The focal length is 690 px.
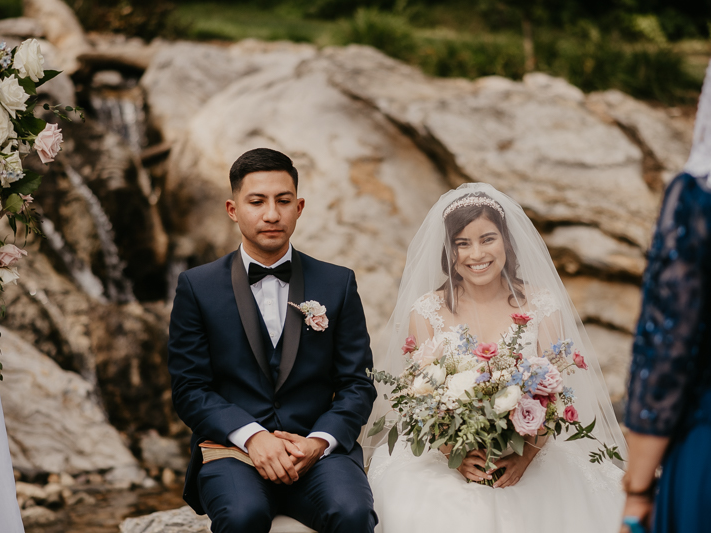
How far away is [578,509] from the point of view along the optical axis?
9.53 feet

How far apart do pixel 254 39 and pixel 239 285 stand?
10822mm

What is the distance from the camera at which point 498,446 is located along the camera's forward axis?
278cm

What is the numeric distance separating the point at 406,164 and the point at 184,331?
16.6 feet

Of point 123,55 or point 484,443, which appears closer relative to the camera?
point 484,443

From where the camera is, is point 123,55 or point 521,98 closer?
point 521,98

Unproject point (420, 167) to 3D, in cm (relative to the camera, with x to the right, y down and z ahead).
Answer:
(73, -111, 775)

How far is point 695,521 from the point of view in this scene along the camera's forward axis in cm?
164

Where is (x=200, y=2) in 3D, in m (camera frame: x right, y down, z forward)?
(-3.92, -6.68, 17.44)

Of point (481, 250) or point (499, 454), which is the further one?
point (481, 250)

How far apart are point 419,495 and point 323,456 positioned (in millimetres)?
440

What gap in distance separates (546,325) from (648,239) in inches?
167

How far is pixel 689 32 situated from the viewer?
12812 millimetres

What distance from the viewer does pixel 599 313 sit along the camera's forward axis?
7186 millimetres

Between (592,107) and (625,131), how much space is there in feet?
1.78

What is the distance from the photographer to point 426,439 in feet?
9.64

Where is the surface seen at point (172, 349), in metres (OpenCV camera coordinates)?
(-0.80, 0.36, 3.03)

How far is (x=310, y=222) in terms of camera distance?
23.1ft

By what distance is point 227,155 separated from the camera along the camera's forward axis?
7488 millimetres

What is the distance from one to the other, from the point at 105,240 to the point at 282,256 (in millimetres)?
4889

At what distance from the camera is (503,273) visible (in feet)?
11.1

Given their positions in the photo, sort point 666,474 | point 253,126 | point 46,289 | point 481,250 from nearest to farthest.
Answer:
point 666,474 → point 481,250 → point 46,289 → point 253,126

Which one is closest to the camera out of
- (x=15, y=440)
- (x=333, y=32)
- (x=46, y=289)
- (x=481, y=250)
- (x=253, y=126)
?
(x=481, y=250)
